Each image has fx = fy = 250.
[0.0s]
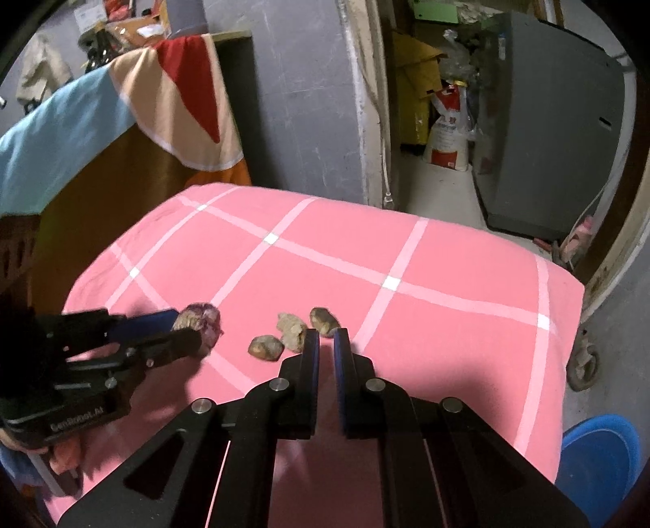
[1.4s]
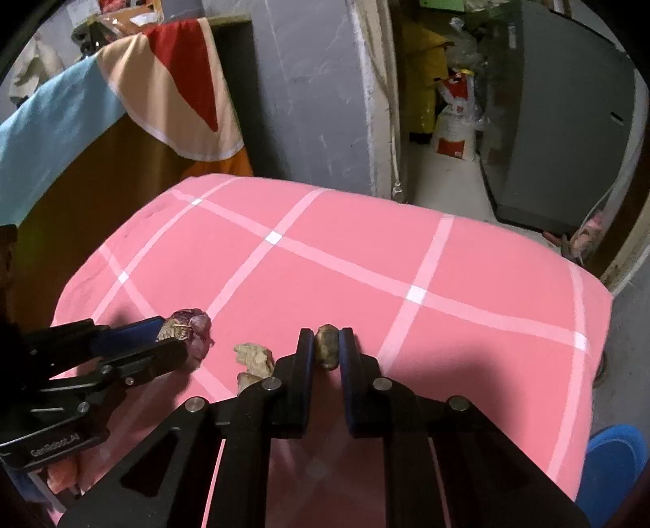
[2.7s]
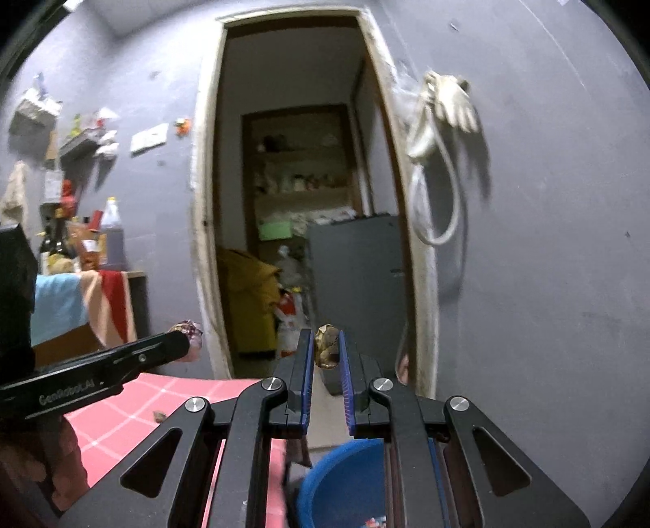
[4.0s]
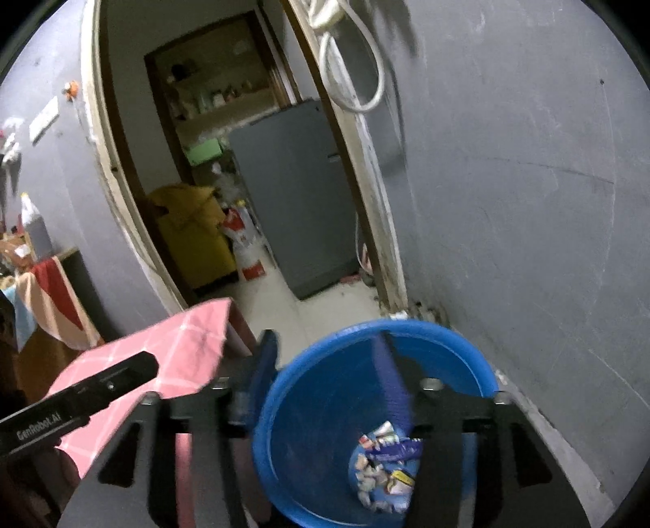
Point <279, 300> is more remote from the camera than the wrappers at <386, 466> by 38.3 inches.
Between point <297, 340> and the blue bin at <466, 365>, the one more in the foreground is the blue bin at <466, 365>.
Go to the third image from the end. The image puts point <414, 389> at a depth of 4.0 inches.
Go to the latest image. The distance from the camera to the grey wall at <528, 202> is 12.7 inches.
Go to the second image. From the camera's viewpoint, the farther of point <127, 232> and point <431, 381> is point <127, 232>.
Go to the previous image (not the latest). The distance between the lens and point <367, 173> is 71.9 inches.
